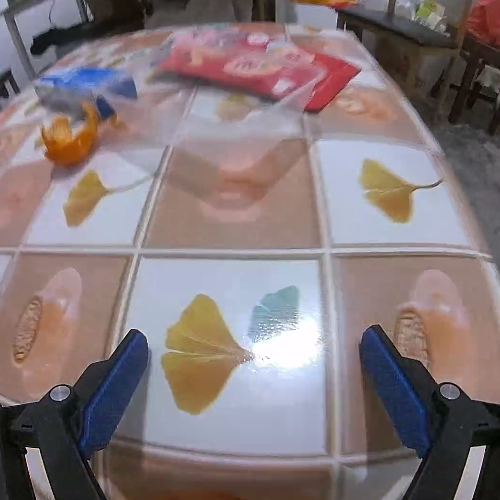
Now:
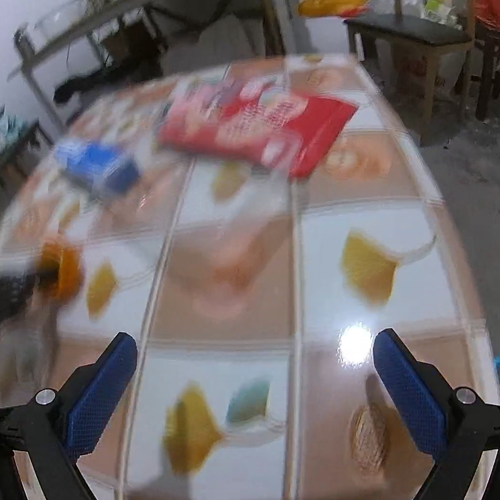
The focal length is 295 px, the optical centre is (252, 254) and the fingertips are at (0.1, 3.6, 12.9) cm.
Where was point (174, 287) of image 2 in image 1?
[175, 195]
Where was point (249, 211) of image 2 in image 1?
[261, 129]
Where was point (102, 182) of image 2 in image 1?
[95, 98]
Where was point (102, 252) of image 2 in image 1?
[88, 163]
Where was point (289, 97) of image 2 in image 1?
[296, 49]
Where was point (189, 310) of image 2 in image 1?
[194, 218]
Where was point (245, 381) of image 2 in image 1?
[268, 291]
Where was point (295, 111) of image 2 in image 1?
[303, 60]
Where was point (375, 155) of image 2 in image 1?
[381, 106]
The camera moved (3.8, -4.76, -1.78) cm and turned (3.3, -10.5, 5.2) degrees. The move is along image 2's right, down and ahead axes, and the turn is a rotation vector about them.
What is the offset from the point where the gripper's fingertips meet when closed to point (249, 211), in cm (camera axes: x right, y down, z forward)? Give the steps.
Same point in image 1: (261, 129)
Lens distortion: too large to triangulate
Depth by eye ~ 22.1 cm
Right of the camera = (x - centre x) * depth / focal length = (249 - 252) * 22.1 / 295 = -0.2 cm
Down from the camera = (y - centre y) * depth / focal length = (211 - 254) * 22.1 / 295 = -3.2 cm
Offset = (right, down, depth) - fingertips = (-0.2, -3.2, 22.1) - (0.1, 3.6, 12.9) = (-0.3, -6.8, 9.2) cm
Would the fingertips close on that exact spot? no
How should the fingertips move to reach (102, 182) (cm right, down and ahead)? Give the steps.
Same point in image 1: (95, 98)
Lens distortion: too large to triangulate
Depth by eye ~ 26.1 cm
Right of the camera ~ -15.1 cm
Down from the camera ~ -7.2 cm
Offset = (right, down, depth) - fingertips = (-15.1, -7.2, 26.1) - (0.1, 3.6, 12.9) = (-15.2, -10.8, 13.2) cm
Would the fingertips close on that exact spot? no
